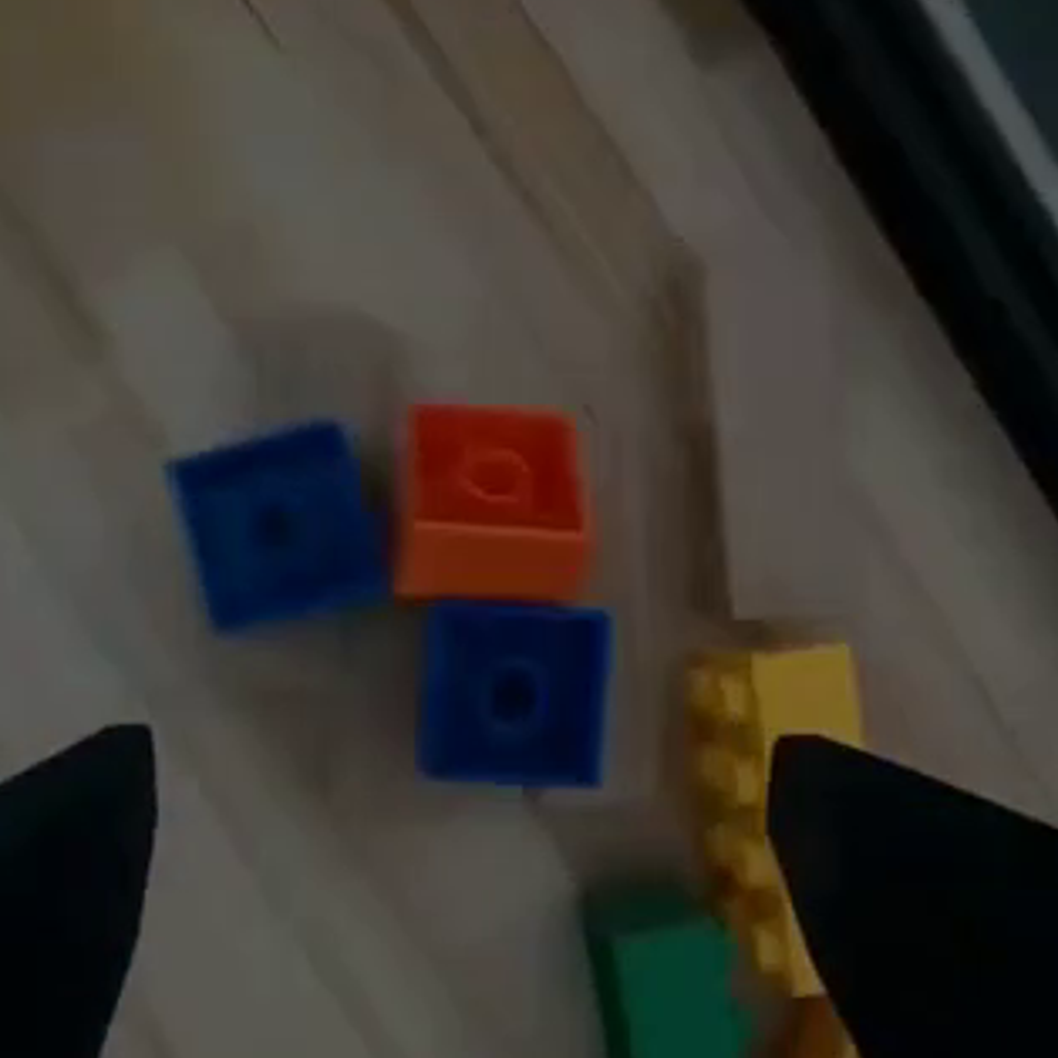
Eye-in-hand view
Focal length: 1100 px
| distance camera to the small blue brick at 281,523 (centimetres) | 19.5 |
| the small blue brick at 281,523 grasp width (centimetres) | 3.2 |
